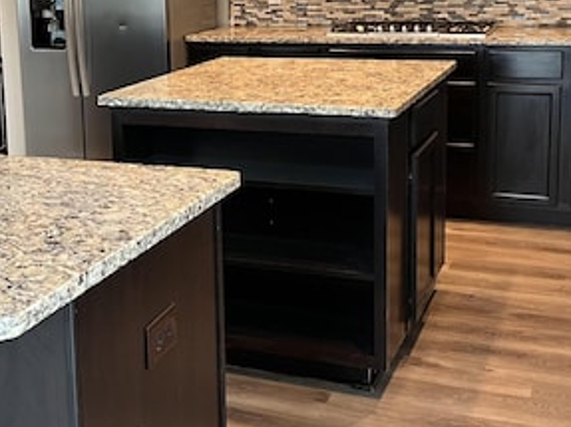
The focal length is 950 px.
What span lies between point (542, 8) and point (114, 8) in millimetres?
2178

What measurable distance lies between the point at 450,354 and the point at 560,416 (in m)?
0.46

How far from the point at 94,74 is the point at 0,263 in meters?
3.62

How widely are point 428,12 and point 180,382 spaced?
3759 mm

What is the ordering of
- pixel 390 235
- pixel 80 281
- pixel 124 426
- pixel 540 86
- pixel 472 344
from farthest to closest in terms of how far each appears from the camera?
1. pixel 540 86
2. pixel 472 344
3. pixel 390 235
4. pixel 124 426
5. pixel 80 281

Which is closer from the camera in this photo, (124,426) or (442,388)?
(124,426)

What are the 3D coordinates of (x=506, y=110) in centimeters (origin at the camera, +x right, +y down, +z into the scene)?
(101, -48, 452)

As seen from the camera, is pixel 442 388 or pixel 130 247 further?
pixel 442 388

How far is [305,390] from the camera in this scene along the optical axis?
3013 mm

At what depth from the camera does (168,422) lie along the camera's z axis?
1.71 m

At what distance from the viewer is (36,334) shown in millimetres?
1330

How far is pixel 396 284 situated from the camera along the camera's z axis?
117 inches

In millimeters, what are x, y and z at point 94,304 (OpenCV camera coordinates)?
(-281, 135, 1400)

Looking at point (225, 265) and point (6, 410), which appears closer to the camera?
point (6, 410)

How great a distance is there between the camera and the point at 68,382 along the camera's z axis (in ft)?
4.41

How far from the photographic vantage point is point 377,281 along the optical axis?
113 inches

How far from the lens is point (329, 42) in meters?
4.64

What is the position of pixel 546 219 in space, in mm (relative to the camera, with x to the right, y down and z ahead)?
(1200, 17, 4651)

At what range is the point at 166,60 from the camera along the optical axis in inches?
186

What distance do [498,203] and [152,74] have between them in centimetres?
179

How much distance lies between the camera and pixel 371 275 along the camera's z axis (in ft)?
9.50

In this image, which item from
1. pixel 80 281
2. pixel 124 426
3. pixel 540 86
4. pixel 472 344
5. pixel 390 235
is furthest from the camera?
pixel 540 86

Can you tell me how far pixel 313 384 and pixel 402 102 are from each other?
94 centimetres
